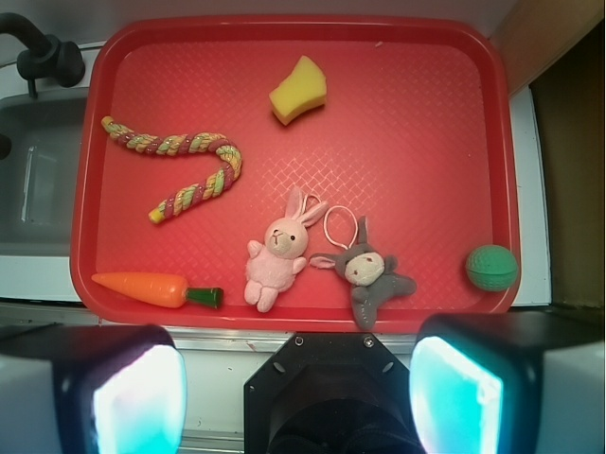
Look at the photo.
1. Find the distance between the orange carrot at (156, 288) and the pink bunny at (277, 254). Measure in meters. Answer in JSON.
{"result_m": 0.110}
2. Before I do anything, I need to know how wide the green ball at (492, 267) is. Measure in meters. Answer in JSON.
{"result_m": 0.041}
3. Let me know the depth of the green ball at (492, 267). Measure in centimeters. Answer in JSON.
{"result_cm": 24.9}
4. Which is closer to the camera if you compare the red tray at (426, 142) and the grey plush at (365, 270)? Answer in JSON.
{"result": "grey plush"}
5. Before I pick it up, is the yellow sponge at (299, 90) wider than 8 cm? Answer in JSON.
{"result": false}
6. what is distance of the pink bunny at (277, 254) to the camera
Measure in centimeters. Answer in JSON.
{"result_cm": 25.7}
